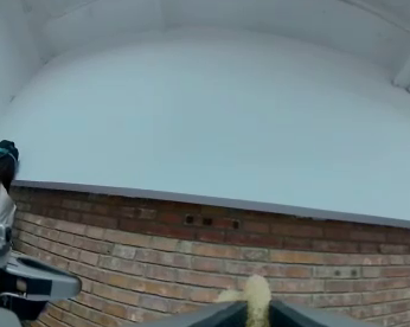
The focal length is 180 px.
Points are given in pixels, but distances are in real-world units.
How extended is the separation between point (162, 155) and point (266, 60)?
949 millimetres

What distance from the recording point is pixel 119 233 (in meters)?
0.745

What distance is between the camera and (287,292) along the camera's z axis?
0.496 m

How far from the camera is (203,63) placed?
1166 millimetres

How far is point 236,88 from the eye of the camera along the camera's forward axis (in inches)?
38.40

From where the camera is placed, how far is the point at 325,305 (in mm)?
429

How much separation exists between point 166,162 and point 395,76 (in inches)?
78.39

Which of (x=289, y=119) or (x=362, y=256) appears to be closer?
(x=362, y=256)

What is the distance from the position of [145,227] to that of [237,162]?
466 millimetres

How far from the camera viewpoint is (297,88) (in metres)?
0.956

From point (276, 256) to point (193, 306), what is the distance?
1.218 feet

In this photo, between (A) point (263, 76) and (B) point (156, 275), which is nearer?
(B) point (156, 275)

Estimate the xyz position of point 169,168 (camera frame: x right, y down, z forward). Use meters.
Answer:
(-0.134, 0.019, 0.718)

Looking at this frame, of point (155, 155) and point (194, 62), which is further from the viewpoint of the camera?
point (194, 62)

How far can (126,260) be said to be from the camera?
26.46 inches

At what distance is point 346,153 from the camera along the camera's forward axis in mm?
666

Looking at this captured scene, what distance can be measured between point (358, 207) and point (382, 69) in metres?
1.703

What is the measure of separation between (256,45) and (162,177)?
124.6 centimetres

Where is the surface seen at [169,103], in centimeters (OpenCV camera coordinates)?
(-18.0, -30.1, 95.1)

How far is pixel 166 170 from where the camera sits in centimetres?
71.7

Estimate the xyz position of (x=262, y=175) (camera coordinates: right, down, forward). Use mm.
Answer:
(211, 42, 646)
